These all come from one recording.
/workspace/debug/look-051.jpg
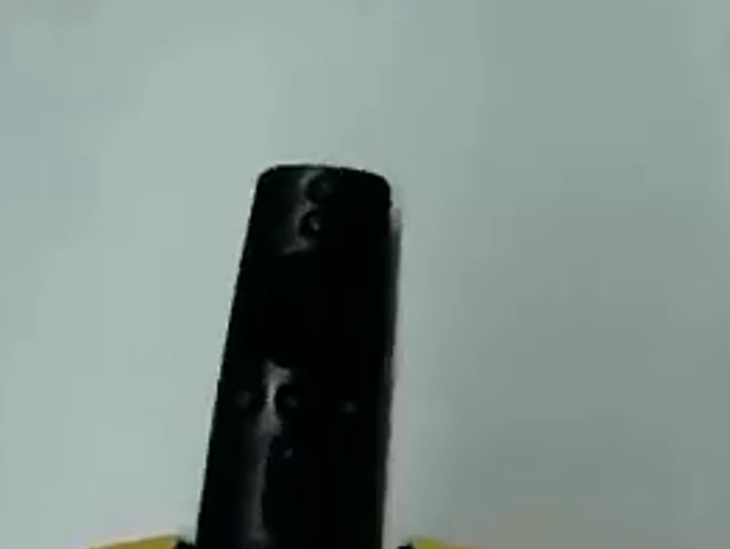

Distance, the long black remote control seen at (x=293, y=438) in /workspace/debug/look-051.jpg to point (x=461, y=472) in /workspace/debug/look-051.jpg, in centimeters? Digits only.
4.5

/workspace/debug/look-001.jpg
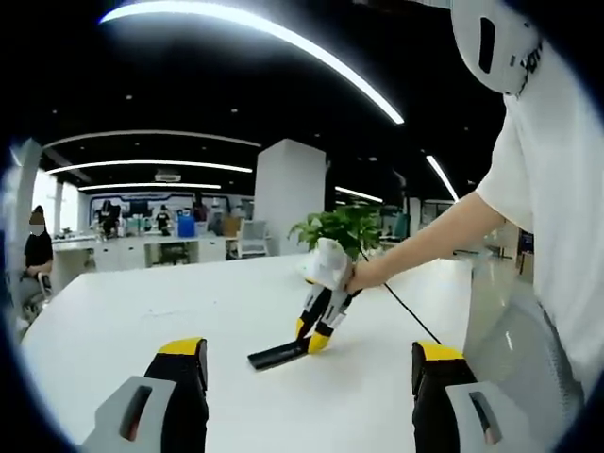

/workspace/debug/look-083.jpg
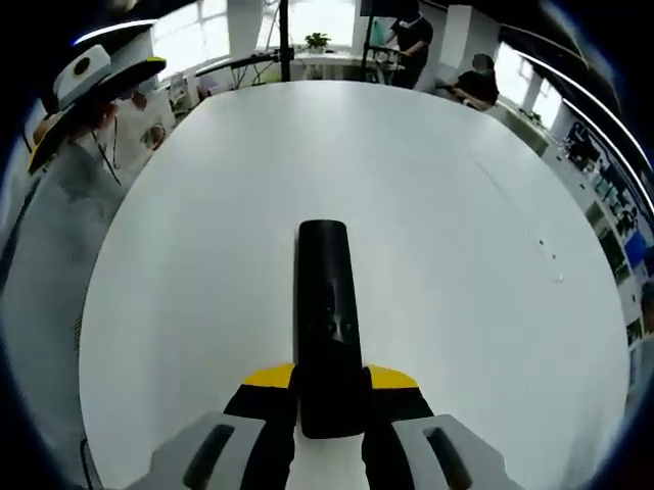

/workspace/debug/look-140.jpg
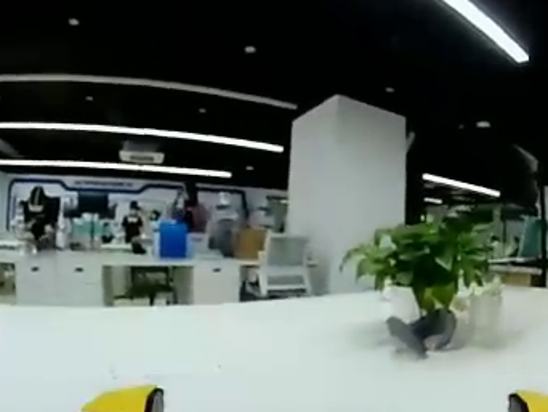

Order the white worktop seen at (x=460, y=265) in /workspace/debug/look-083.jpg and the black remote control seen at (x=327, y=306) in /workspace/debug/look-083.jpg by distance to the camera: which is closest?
black remote control

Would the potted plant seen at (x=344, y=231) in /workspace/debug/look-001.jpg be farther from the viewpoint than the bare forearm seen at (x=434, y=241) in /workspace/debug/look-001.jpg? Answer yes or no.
Yes.

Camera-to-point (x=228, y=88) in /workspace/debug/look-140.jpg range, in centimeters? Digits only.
346.0

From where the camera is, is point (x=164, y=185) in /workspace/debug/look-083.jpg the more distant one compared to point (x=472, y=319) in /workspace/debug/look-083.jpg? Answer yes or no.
Yes.

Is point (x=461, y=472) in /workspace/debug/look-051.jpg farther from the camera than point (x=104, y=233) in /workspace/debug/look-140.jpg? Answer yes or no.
No.

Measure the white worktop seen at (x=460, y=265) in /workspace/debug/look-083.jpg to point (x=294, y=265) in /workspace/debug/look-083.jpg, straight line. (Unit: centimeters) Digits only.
14.6

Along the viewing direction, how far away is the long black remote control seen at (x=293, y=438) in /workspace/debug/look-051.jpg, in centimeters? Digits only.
11.9

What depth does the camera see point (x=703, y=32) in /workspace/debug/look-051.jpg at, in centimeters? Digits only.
23.7

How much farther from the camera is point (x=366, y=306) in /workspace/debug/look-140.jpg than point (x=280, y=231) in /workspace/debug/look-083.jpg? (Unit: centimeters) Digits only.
96.0

